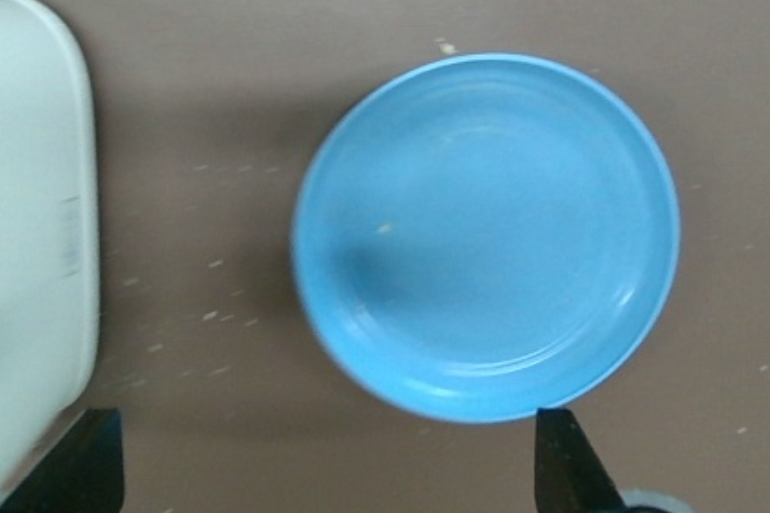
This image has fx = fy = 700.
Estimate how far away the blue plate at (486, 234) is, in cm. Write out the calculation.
True size ≈ 20.0 cm
Edges: (302, 299), (671, 176)
Size in the image = √((671 − 302)² + (299 − 176)²) = 389 px
Depth = focal length × true size / size in the image = 700 × 20.0 / 389 = 36.0 cm
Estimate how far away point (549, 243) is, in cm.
38.1
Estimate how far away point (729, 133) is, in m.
0.38
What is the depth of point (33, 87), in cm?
29.6
